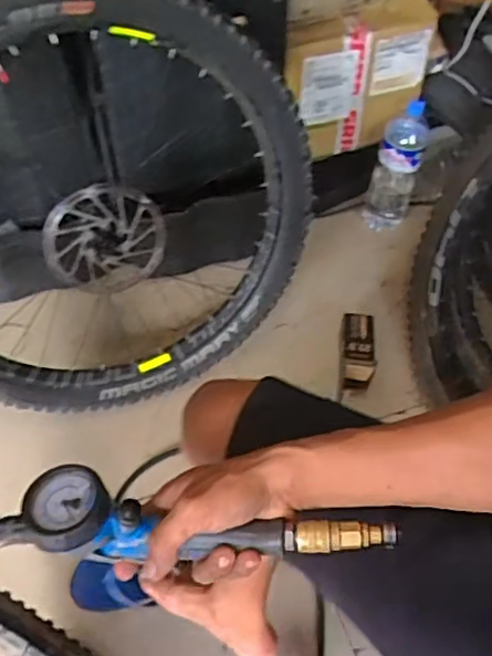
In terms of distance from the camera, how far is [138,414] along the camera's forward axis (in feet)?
3.867

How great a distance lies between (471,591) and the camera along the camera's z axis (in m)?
0.499

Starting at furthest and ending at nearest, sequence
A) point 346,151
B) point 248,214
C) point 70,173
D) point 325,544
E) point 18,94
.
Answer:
point 346,151, point 248,214, point 70,173, point 18,94, point 325,544

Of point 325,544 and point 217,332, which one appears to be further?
point 217,332

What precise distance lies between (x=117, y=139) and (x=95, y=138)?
38 mm

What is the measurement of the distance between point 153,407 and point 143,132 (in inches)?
19.02

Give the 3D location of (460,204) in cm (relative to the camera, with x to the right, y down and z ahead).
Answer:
(38.3, -22.2, 115.4)

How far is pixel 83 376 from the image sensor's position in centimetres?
110.1

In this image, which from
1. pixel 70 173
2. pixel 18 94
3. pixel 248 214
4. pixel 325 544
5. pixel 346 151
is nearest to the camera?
pixel 325 544

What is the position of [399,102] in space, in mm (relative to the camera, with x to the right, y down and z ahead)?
(299, -440, 1249)

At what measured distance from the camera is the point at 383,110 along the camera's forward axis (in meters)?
1.249

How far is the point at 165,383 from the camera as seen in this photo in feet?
3.741

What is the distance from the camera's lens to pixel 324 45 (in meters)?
1.089

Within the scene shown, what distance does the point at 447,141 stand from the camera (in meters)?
1.476

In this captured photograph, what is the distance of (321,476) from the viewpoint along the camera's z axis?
47.9 cm

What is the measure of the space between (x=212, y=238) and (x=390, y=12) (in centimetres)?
49.6

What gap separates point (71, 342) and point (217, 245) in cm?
33.9

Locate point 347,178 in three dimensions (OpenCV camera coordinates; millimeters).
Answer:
(226, -334, 1430)

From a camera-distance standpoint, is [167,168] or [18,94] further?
[167,168]

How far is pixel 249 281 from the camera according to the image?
43.79 inches

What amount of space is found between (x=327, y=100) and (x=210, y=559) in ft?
3.028

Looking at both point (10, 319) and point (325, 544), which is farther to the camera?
point (10, 319)

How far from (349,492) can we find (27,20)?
0.667 metres
